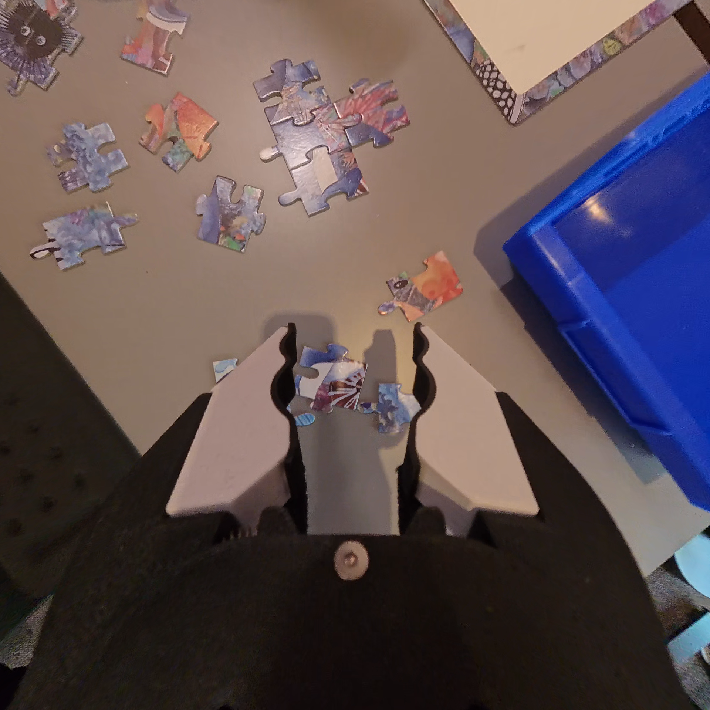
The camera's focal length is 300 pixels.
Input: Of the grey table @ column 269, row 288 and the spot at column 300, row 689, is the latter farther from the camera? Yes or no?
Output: no
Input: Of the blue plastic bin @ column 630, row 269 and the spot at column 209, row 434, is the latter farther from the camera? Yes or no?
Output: no
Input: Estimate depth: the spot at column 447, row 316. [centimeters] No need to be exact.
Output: approx. 21 cm
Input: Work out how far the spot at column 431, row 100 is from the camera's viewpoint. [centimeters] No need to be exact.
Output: approx. 22 cm
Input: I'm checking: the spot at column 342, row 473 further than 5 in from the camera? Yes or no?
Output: yes
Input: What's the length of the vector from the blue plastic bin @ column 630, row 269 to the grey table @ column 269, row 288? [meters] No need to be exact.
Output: approx. 0.26 m
